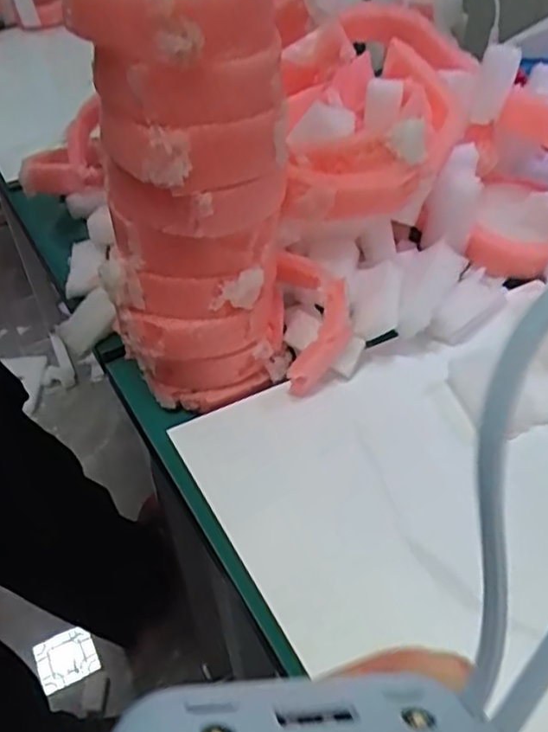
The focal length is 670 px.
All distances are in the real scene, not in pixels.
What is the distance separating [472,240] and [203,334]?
227 mm

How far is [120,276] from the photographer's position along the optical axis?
1.279 feet

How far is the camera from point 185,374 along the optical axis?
420 millimetres

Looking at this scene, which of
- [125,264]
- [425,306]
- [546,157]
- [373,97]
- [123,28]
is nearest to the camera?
[123,28]

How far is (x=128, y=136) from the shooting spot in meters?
0.33

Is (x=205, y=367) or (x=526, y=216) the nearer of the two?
(x=205, y=367)

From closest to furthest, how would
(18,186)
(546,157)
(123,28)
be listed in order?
(123,28), (546,157), (18,186)

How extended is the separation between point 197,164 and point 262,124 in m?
0.04

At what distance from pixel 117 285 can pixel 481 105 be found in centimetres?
31.7

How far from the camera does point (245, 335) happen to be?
40.9cm

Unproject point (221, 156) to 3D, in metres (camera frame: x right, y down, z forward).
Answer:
(-0.026, -0.100, 0.330)

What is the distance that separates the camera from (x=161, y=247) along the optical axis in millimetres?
361

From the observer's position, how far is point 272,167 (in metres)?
0.35

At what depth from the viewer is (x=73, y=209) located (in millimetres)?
674

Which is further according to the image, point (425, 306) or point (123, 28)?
point (425, 306)

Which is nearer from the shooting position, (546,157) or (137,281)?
(137,281)

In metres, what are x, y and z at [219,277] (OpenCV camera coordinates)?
(-0.031, -0.050, 0.382)

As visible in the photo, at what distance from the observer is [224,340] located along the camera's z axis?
403 millimetres

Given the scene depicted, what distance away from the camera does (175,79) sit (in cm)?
31.4

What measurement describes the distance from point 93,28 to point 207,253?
0.383ft

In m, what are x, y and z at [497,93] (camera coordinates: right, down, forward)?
(0.164, -0.200, 0.522)

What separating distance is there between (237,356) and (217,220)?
0.313 feet

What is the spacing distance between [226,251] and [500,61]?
0.934 ft
